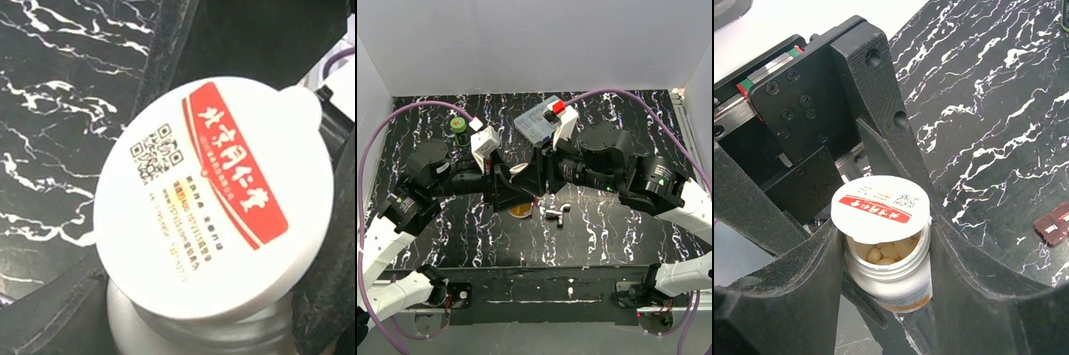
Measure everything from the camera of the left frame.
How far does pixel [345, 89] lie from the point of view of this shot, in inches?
18.8in
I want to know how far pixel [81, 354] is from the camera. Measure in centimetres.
10.0cm
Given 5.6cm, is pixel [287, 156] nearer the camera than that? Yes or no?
no
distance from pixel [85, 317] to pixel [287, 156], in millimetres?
48mm
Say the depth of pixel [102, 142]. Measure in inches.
23.5in
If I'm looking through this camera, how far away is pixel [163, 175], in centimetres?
9.0cm
